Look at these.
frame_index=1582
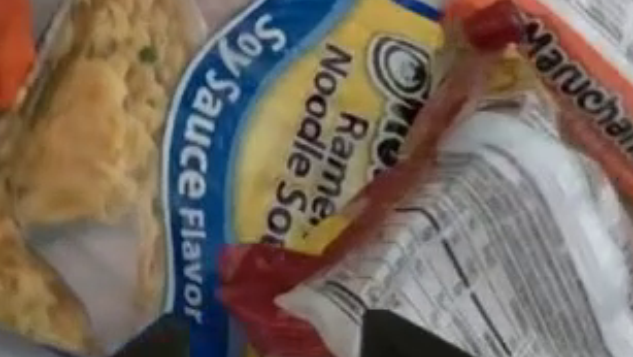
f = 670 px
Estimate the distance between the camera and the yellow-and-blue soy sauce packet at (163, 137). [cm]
14.3 cm

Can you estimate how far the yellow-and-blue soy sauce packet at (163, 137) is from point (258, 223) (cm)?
2.9 cm

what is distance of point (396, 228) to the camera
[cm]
12.8 cm

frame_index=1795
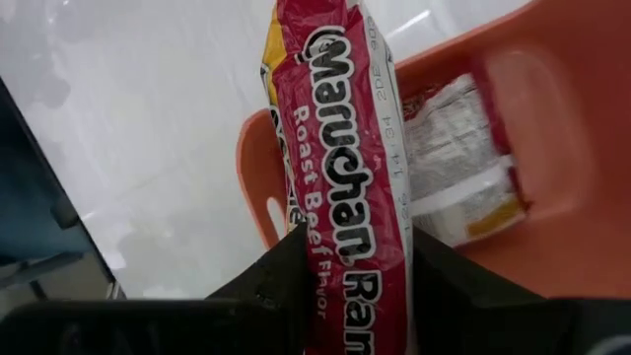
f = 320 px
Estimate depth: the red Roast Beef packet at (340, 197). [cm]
7.4 cm

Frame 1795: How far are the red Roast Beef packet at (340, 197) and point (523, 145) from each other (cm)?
18.2 cm

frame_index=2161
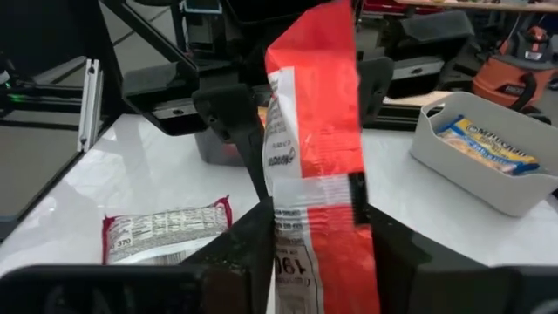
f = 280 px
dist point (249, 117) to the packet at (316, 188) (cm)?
7.7 cm

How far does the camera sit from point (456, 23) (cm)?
13.4 cm

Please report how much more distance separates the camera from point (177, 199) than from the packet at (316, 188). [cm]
29.2 cm

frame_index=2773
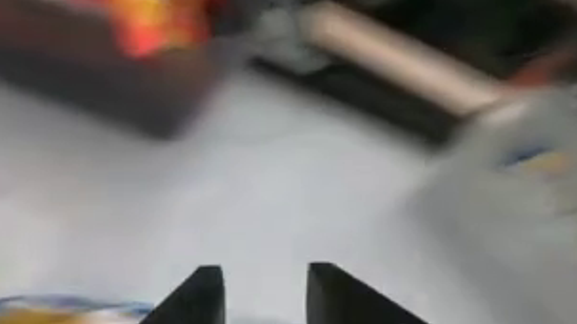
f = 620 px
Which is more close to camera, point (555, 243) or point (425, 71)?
Point (555, 243)

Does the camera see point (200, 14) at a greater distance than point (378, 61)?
No

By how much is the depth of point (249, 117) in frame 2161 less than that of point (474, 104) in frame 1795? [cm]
2.8 cm

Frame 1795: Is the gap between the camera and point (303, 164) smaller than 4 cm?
No

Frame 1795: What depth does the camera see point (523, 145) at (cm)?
20.2 cm

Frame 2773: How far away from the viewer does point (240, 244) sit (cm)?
30.7 cm

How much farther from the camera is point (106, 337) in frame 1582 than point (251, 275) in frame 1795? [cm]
5.9 cm

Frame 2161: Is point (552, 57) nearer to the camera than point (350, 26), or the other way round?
Point (350, 26)

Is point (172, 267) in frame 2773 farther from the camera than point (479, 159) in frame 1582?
Yes

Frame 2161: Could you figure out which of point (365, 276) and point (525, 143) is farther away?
Point (525, 143)

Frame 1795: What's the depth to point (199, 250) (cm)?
29.5 cm

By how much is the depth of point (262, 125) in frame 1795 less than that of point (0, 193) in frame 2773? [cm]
7.3 cm

